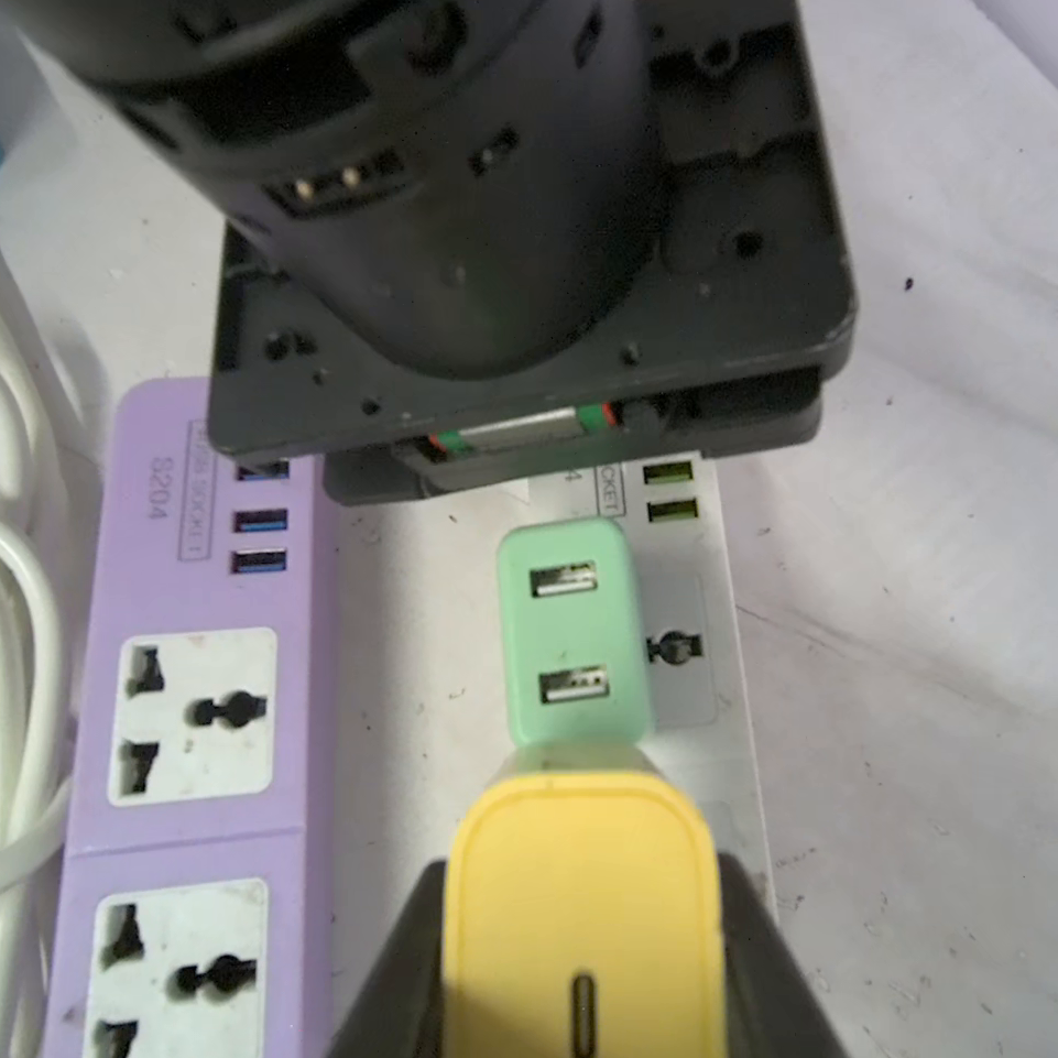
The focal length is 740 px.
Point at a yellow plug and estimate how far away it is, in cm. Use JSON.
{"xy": [579, 1011], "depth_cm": 7.3}
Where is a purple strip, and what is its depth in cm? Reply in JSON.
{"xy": [196, 724], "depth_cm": 16.5}
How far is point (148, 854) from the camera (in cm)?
15.6
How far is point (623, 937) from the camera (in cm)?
7.5
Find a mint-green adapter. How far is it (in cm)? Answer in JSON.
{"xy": [568, 633], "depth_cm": 13.7}
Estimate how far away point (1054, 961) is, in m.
0.201
